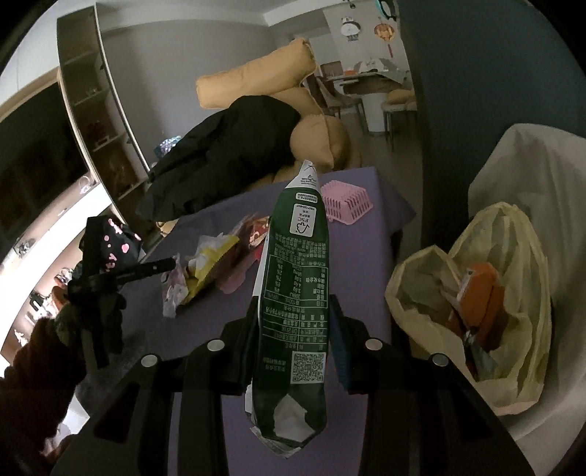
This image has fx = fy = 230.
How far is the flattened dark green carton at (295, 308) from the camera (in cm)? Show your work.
Actual span: about 3.8 cm
Opposite edges: (249, 307), (329, 310)
Apparent span = sqrt((329 - 249)^2 + (310 - 307)^2) = 80 px
Depth = focal length * actual span / apparent span = 230 * 3.8 / 80 = 10.9 cm
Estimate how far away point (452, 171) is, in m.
0.326
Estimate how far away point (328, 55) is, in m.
3.257
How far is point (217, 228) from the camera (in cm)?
44.3
